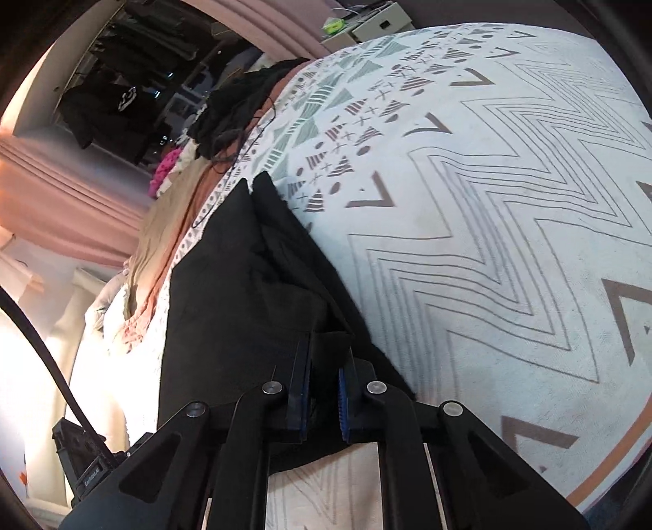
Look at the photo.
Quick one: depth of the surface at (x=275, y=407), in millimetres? About 71 millimetres
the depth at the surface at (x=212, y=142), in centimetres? About 74.5 centimetres
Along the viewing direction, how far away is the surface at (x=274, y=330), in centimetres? About 17.2 centimetres
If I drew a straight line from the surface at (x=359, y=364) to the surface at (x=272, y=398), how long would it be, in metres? About 0.039 metres
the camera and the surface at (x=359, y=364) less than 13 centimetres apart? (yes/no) Yes
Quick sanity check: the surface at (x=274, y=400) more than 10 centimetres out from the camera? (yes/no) No
